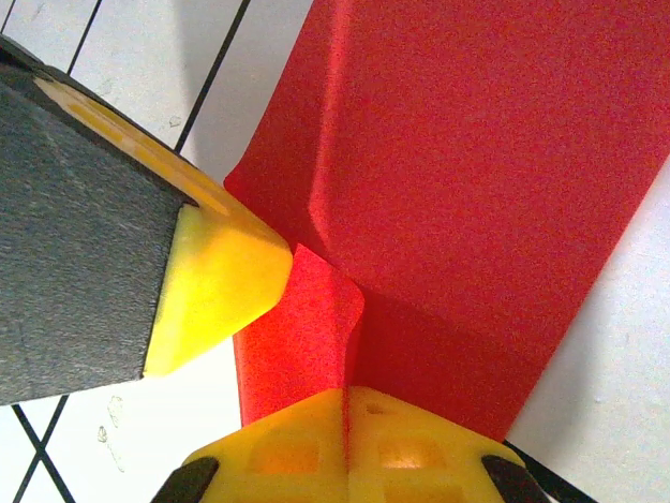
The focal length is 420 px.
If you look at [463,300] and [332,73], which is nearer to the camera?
[463,300]

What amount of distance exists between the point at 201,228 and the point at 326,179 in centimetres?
4.6

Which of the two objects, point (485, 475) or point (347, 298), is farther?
point (347, 298)

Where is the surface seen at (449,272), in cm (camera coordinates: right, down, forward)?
(2.5, 0.5, 9.1)

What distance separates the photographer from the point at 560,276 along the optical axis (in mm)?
80

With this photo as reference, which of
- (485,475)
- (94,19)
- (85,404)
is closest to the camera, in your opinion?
(485,475)

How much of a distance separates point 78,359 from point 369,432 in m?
0.053

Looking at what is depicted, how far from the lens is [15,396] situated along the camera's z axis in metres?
0.073

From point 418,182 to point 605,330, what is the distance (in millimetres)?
48

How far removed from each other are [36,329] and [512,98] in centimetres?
10.2

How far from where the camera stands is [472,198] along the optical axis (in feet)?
0.301

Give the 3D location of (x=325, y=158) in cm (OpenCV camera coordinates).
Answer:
(-0.3, -2.5, 11.3)

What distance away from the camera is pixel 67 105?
0.072 meters

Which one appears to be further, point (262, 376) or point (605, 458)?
point (262, 376)

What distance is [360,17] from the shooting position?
116 mm

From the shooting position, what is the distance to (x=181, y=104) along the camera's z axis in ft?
0.492

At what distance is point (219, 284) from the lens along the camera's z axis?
8.3 centimetres

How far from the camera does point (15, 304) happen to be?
0.068m

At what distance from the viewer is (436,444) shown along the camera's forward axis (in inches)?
2.67

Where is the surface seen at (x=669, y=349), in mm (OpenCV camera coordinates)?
(56, 16, 70)

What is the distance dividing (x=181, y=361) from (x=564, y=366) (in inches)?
2.88

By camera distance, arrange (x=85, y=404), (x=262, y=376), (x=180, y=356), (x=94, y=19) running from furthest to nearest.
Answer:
(x=94, y=19) > (x=85, y=404) > (x=262, y=376) > (x=180, y=356)
